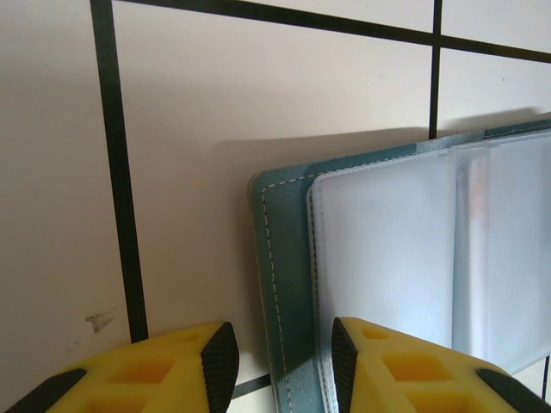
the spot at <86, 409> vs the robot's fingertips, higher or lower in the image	lower
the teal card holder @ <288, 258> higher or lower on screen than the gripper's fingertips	higher
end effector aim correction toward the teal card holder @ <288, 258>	right by 2 millimetres, up by 21 millimetres
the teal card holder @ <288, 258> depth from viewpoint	89 millimetres
